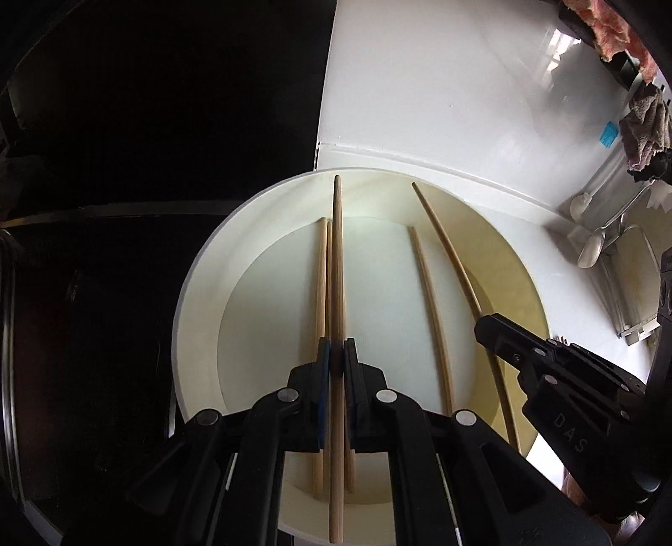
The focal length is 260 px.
Compared with the round cream plastic basin seen at 198,294, is the spot at pixel 353,398 farther from the camera?
(A) Yes
(B) No
Answer:
B
What depth would a depth sensor at the camera report for the spot at pixel 364,481?
(A) 258 millimeters
(B) 80 millimeters
(C) 144 millimeters
Answer:
C
I want to know how far the long tapered wooden chopstick seen at 337,261 is from the camera.
(A) 258 millimeters
(B) 150 millimeters
Answer:
B
Who is nearer to the camera, the spot at pixel 191,139 or the spot at pixel 283,395?
(A) the spot at pixel 191,139
(B) the spot at pixel 283,395
Answer:
B
Depth reading at the spot at pixel 376,458?
(A) 155 millimeters
(B) 316 millimeters
Answer:
A
Range to the spot at pixel 347,350?
(A) 111 millimeters
(B) 58 millimeters
Answer:
A
Compute the norm of the vector from the round cream plastic basin seen at 198,294 to the long tapered wooden chopstick seen at 337,261.
(A) 92 millimeters
(B) 49 millimeters
Answer:
A
Are the camera and the spot at pixel 523,334 separated by more than 60 millimeters?
(A) Yes
(B) No
Answer:
A
